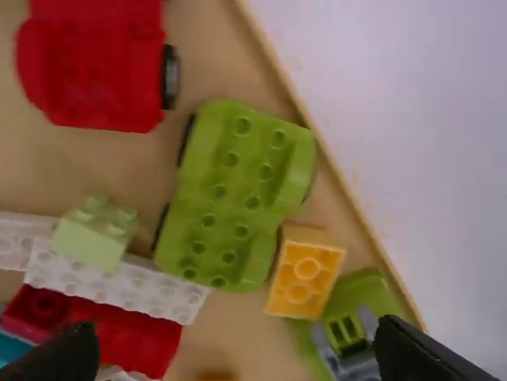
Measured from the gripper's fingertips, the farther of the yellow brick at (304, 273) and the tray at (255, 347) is the tray.
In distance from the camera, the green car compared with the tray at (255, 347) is closer.
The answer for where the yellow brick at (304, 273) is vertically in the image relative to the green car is down.
